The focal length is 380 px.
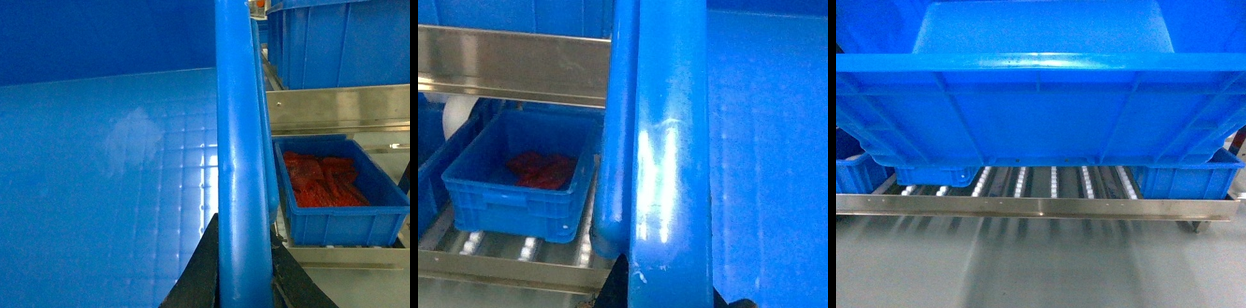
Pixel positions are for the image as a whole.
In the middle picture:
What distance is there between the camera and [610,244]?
3.10 inches

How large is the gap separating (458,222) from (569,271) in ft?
0.962

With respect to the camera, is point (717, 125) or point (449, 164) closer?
point (717, 125)

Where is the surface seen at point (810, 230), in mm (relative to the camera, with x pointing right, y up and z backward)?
(117, -48, -233)

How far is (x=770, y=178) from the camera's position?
247 millimetres

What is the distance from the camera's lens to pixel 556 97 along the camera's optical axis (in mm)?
537

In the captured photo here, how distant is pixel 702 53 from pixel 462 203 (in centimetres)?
88.1

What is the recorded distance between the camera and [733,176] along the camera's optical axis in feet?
0.758

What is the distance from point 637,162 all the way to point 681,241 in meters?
0.018

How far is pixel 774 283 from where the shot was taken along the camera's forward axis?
21.5 cm

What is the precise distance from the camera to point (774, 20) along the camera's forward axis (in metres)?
0.289

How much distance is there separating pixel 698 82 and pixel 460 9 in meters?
0.516

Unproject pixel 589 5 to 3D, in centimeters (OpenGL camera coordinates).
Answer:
(-4.4, 19.3, -50.6)

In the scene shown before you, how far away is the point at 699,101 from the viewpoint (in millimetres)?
81

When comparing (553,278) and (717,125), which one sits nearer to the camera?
(717,125)

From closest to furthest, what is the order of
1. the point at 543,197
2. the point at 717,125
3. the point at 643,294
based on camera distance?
the point at 643,294
the point at 717,125
the point at 543,197

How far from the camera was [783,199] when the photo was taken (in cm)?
23.9
